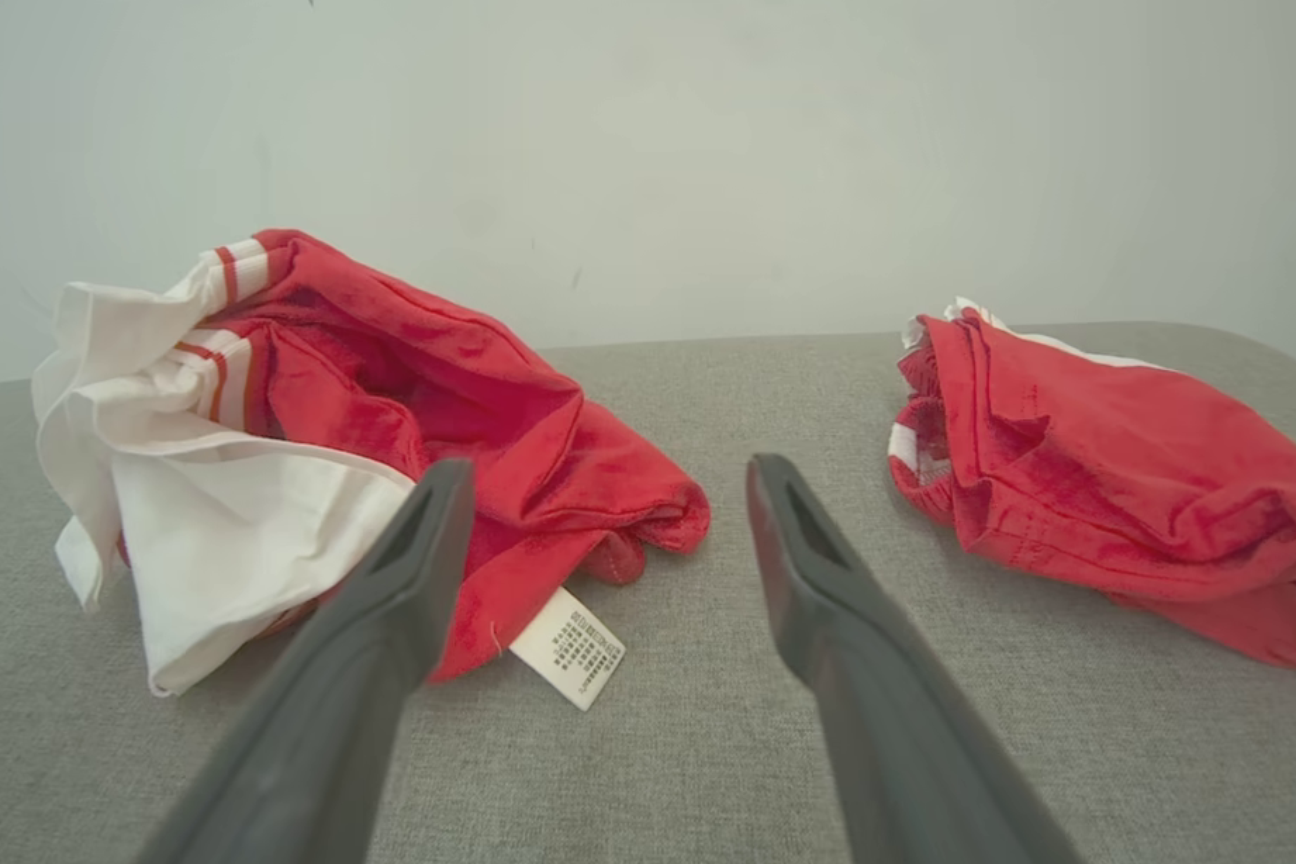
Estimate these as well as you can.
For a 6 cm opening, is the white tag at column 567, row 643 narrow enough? Yes.
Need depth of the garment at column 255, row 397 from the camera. Roughly 24.7 cm.
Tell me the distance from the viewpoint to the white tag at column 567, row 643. Roughly 22.8 cm.
